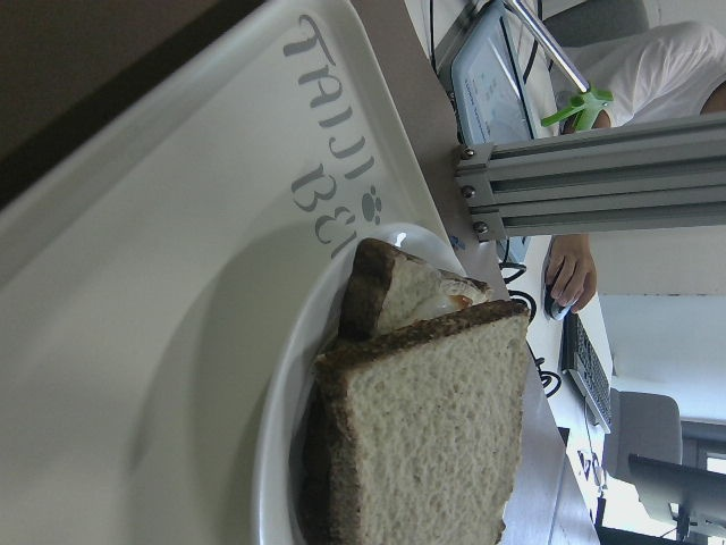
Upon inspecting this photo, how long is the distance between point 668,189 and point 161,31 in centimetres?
28.0

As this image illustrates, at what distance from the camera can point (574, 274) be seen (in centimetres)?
92.2

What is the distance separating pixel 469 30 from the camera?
0.633 metres

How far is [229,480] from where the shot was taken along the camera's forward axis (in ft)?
0.604

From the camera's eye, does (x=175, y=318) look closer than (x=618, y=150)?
Yes

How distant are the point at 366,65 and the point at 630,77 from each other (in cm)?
98.8

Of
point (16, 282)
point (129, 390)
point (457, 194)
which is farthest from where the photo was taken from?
point (457, 194)

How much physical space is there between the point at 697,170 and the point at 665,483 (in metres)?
0.826

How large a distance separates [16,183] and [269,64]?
108 millimetres

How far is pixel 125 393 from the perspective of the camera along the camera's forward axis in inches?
6.00

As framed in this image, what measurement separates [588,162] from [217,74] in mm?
225

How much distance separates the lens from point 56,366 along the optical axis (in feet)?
0.448

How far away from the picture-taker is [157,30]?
0.543 ft

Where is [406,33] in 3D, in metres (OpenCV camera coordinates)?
(0.025, -0.138, 0.301)

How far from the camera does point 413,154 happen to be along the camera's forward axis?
0.923ft

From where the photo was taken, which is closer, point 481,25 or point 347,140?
point 347,140

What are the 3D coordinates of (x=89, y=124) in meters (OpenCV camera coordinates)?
(-0.076, -0.042, 0.147)

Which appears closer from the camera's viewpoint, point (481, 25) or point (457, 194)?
point (457, 194)

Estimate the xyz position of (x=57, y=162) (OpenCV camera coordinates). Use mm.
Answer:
(-81, -30, 139)

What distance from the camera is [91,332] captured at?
145 millimetres

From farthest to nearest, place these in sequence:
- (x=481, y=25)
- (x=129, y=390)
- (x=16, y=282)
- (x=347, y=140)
(x=481, y=25), (x=347, y=140), (x=129, y=390), (x=16, y=282)

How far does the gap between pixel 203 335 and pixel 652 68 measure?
3.730 ft

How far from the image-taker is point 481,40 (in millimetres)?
620
